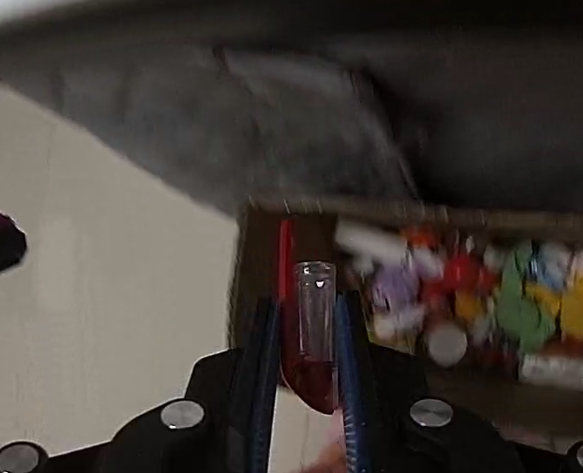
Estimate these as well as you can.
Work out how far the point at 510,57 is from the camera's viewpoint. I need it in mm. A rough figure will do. The point at 510,57 sits about 214 millimeters away.
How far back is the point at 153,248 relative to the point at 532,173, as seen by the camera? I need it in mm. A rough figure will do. Roughly 671 millimeters.
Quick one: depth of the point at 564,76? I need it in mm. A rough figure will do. It's 221 millimeters away.
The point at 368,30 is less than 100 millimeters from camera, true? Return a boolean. False
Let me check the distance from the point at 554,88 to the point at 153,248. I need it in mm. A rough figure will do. Around 944 millimeters.
